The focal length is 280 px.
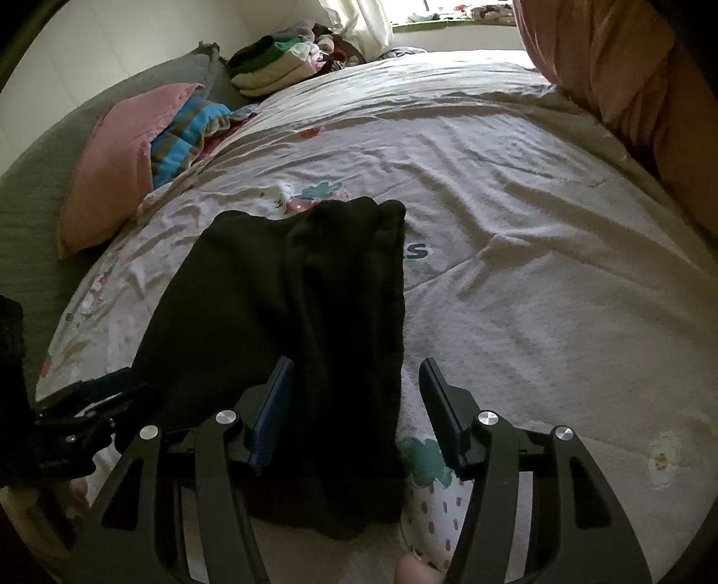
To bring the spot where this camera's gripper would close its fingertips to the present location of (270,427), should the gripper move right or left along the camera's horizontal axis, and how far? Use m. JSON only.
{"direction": "left", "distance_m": 0.030}

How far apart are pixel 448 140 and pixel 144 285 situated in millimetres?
483

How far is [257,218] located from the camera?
25.1cm

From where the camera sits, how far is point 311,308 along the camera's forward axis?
0.147m

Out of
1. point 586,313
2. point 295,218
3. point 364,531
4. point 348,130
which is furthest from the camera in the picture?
point 348,130

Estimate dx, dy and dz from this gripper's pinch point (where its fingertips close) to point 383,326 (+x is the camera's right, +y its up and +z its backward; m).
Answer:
(0.013, 0.020, -0.013)

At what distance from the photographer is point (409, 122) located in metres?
0.351

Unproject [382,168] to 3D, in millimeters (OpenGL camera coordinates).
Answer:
(29, 144, -291)

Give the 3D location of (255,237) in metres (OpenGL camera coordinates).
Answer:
(-0.085, 0.048, -0.216)

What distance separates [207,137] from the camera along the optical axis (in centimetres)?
68.8

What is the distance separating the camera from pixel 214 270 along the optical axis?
19.6 cm

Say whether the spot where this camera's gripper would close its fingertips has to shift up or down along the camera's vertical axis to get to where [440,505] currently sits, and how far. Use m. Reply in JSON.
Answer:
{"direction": "down", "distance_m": 0.057}

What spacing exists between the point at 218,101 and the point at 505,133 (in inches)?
60.94

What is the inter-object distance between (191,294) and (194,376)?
6.9 centimetres

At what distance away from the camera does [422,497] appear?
96 millimetres

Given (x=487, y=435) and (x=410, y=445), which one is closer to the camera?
(x=487, y=435)

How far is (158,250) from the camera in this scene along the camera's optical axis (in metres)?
0.385

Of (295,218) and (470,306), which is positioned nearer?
(470,306)

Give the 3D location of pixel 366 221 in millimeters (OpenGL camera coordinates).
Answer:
(6, 47, -172)

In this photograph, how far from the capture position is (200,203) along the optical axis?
422 millimetres

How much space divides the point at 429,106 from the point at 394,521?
0.511 meters

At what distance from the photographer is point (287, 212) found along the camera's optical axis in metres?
0.294

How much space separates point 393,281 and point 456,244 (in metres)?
0.075

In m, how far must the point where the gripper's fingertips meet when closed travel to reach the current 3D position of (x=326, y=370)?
0.017

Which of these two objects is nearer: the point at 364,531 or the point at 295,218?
the point at 364,531

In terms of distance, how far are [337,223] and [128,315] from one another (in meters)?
0.372

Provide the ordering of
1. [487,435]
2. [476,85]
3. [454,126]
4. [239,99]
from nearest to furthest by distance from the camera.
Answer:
[487,435] < [454,126] < [476,85] < [239,99]
